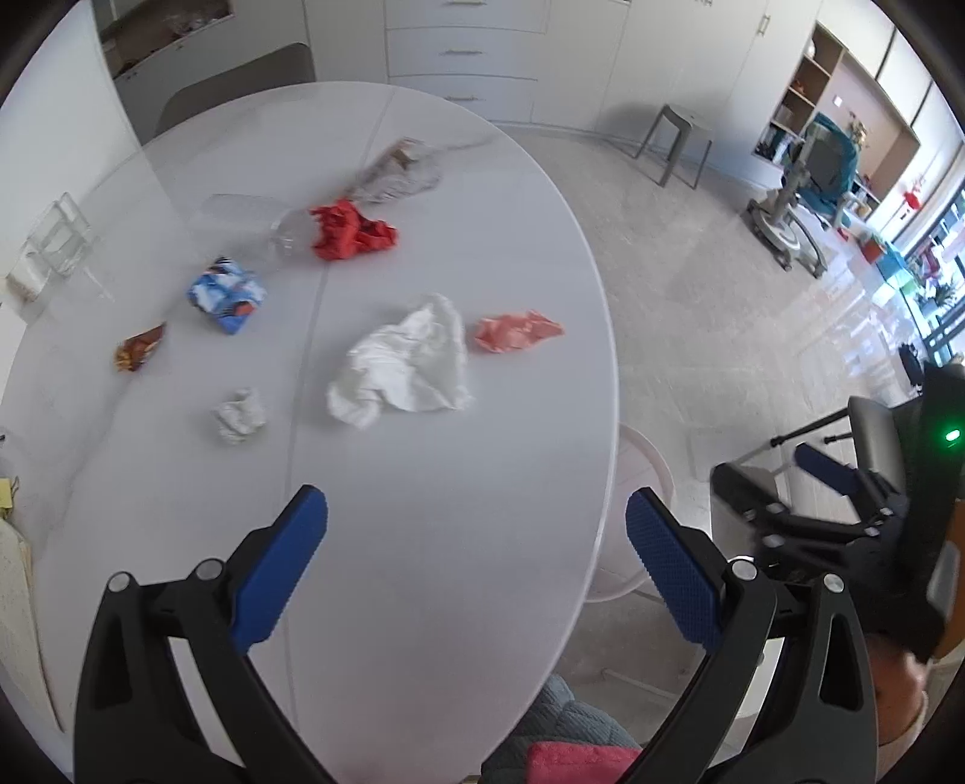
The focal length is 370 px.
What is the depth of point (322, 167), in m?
0.37
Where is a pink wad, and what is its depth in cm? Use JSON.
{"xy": [515, 331], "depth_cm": 25.6}
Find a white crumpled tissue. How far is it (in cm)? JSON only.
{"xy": [404, 365], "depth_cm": 26.2}
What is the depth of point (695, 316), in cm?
126.0
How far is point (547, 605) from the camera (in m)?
0.21
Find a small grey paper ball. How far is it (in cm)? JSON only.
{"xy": [240, 415], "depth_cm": 22.1}
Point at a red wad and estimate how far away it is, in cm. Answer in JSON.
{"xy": [350, 231], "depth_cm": 27.0}
